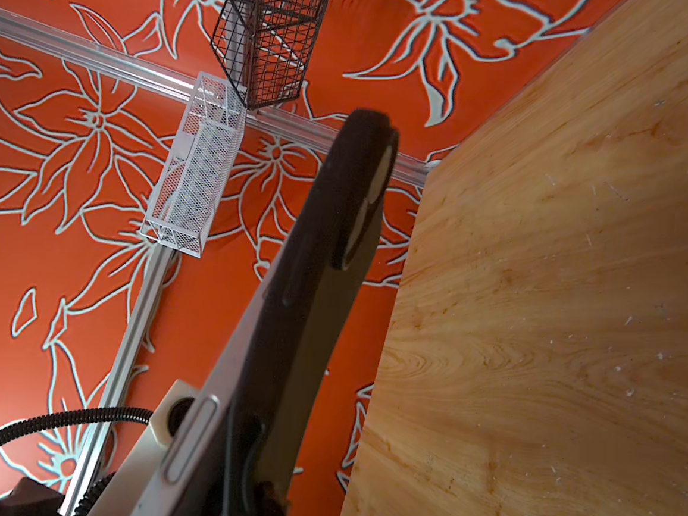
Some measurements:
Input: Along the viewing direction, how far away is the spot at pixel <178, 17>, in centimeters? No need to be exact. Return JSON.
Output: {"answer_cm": 61}
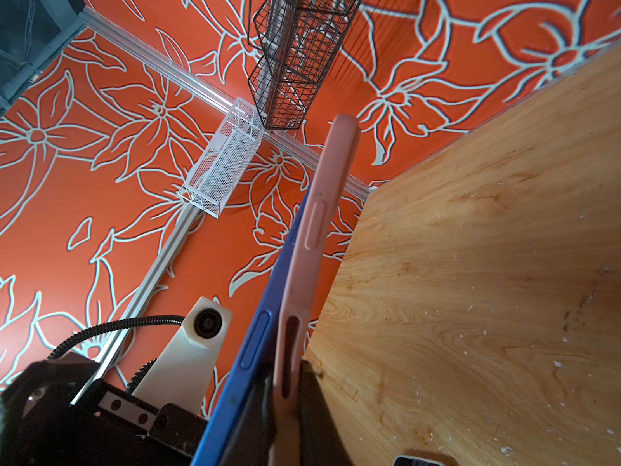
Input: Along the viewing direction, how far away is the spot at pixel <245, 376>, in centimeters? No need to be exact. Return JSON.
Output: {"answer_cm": 8}
